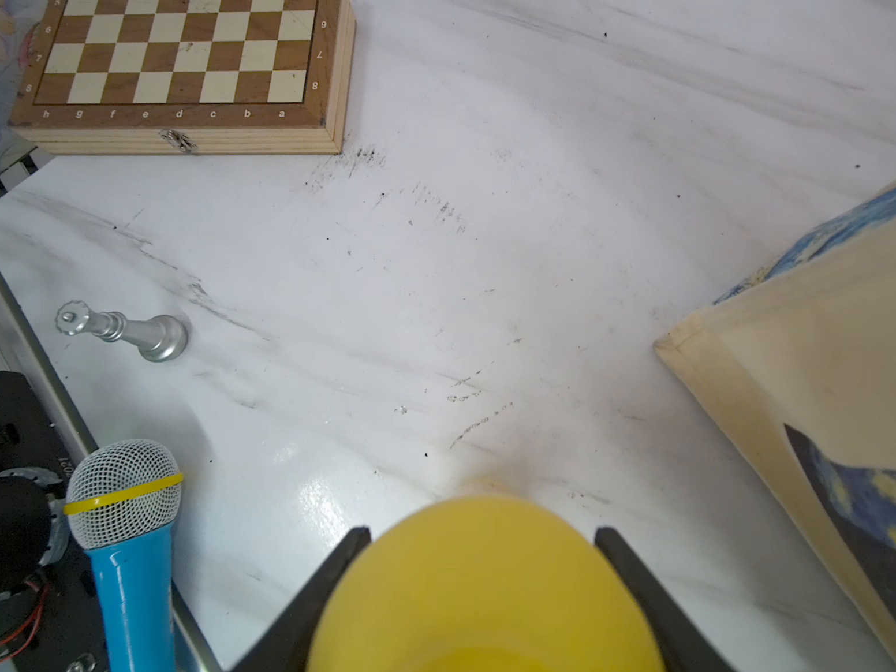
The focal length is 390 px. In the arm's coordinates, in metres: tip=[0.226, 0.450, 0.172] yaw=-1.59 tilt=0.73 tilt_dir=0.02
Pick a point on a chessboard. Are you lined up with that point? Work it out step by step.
Chessboard: at (178, 54)
Where the gripper would land if lowered vertically: (490, 488)
Error right in the image ≈ -0.235 m
Error up in the image ≈ 0.289 m
Image right, in the arm's axes = (cos(yaw), sin(yaw)) = (cos(-1.59), sin(-1.59)) = (-0.019, -1.000)
Image up, in the arm's axes = (-sin(yaw), cos(yaw)) = (1.000, -0.019)
Move = error right × image right + error up × image up = -0.235 × (-0.019, -1.000) + 0.289 × (1.000, -0.019) = (0.293, 0.230) m
Goal = tip + move = (0.226, 0.450) + (0.293, 0.230) = (0.519, 0.680) m
Length of the move = √(0.293² + 0.230²) = 0.372 m
Lined up (within 0.02 m)? 0.372 ≥ 0.02, so no
